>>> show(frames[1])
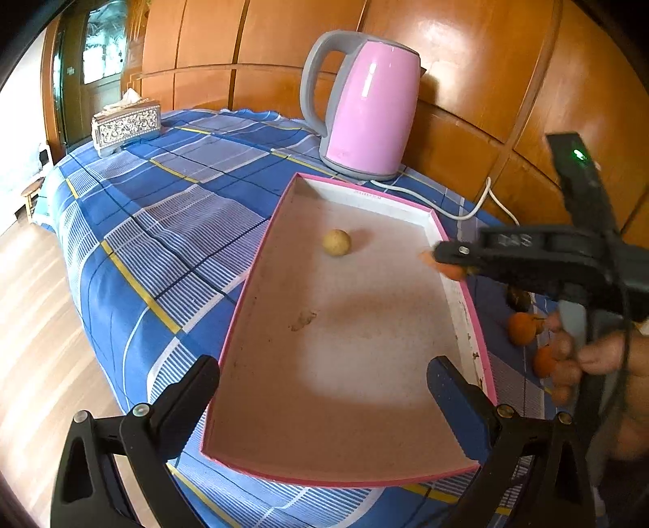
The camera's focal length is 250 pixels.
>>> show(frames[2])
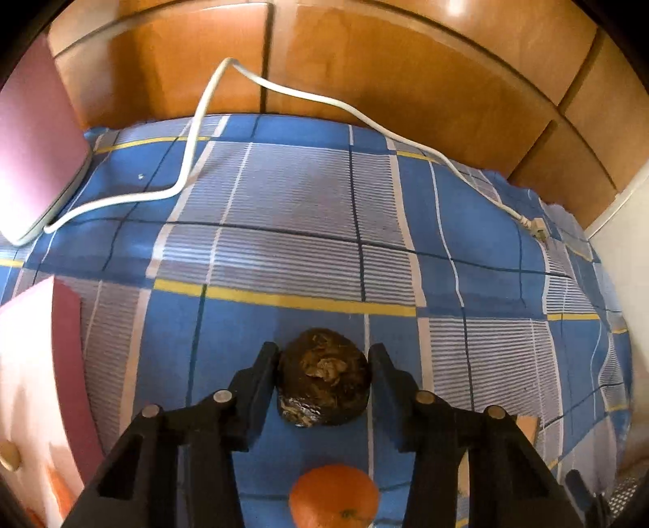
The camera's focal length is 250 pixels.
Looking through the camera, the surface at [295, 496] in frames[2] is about 7.7 cm away.
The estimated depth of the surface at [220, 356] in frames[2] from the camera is 11.7 cm.
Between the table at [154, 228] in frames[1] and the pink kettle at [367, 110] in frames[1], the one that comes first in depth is the table.
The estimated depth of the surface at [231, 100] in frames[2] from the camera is 22.0 cm.
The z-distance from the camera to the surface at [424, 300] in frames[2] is 15.9 cm.
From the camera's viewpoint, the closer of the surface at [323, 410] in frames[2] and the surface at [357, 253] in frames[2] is the surface at [323, 410] in frames[2].
